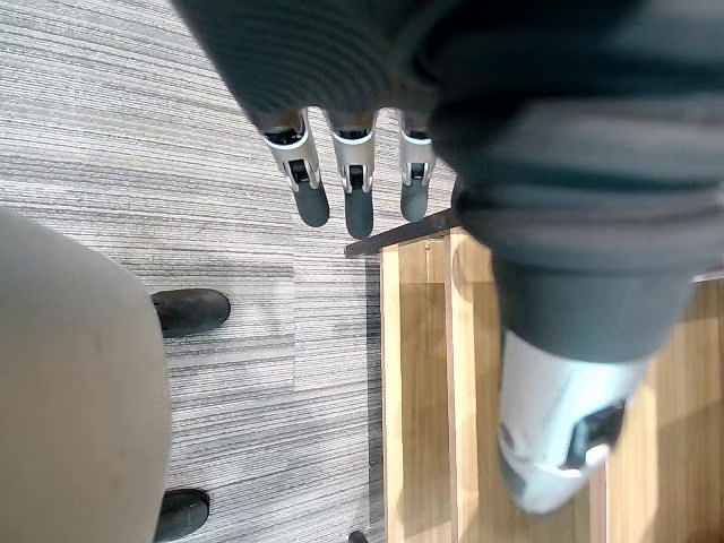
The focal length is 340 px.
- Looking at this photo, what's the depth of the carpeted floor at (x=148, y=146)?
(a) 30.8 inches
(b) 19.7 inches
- b
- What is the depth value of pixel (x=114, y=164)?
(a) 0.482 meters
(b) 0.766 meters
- a
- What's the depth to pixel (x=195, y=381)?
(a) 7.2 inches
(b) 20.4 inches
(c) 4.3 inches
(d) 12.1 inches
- b
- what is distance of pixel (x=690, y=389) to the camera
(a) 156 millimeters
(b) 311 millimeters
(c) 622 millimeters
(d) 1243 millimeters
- b
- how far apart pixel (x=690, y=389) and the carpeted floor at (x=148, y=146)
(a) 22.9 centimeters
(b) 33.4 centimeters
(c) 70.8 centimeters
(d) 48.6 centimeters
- c
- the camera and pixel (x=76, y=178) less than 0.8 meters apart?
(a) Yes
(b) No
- a
